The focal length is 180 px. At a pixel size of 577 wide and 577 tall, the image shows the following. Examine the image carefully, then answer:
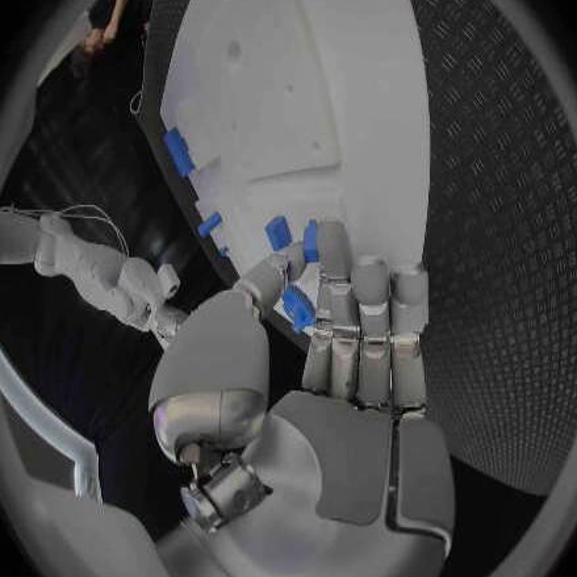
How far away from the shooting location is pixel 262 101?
0.310 feet

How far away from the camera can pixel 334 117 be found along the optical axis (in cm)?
7.9

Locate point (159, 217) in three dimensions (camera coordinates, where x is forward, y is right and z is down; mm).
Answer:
(579, -504, -222)

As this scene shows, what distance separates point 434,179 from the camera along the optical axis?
6.3 centimetres

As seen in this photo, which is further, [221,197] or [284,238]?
[221,197]

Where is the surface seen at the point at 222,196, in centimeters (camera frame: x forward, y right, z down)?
(22.6, -9.1, -10.1)

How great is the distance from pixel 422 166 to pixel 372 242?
53 millimetres

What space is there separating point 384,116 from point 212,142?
17.2 cm

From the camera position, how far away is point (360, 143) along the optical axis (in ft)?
0.259

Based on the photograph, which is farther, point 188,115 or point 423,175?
point 188,115

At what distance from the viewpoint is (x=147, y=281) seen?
28.3 cm

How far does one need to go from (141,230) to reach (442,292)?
2.755ft

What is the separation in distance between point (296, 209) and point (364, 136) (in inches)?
2.78

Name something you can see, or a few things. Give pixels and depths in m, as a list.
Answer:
- white plate (308,93): 0.074 m

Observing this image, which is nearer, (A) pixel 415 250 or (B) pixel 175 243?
(A) pixel 415 250

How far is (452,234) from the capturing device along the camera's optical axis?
7.0 cm

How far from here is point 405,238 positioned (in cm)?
9.1

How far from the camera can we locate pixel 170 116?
0.679 ft
